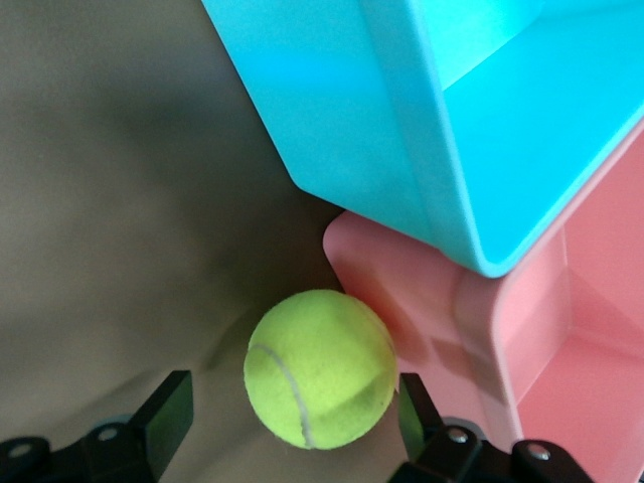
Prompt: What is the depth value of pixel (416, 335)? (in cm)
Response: around 16.7 cm

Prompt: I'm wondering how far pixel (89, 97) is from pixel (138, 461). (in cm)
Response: around 11.1 cm

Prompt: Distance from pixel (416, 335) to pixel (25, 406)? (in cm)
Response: around 14.9 cm

